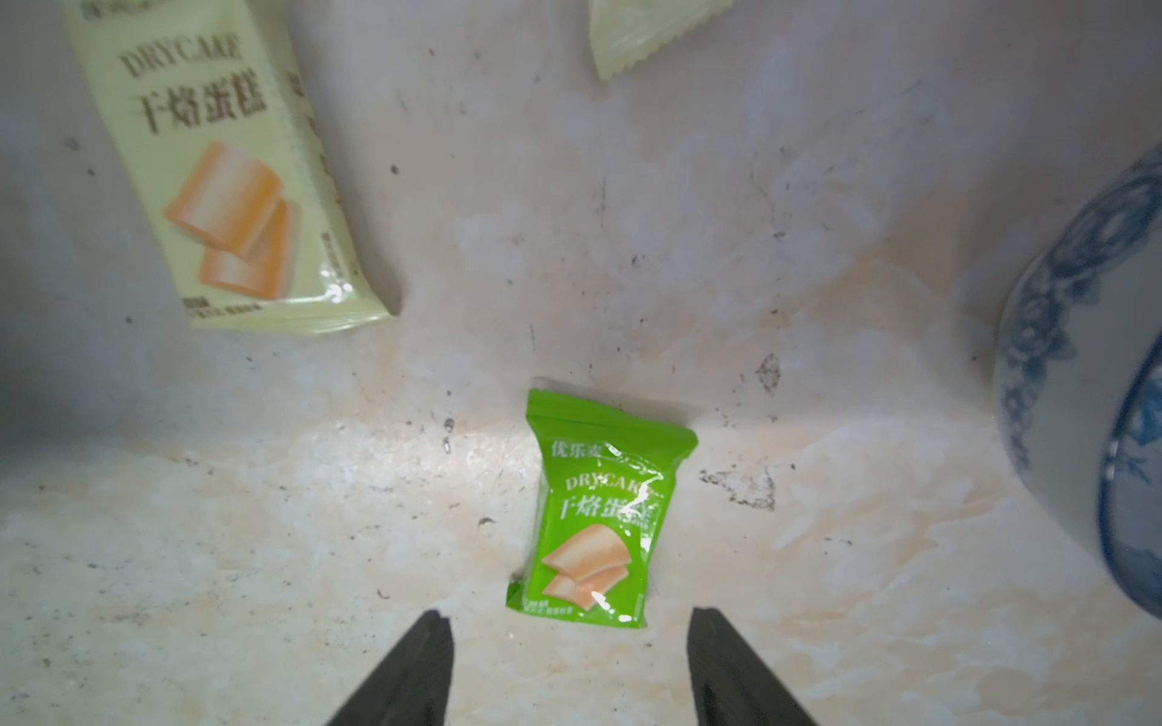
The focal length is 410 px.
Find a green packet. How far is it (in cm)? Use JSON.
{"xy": [610, 455], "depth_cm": 12.4}
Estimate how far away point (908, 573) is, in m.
0.153
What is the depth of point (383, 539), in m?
0.145
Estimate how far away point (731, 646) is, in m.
0.077
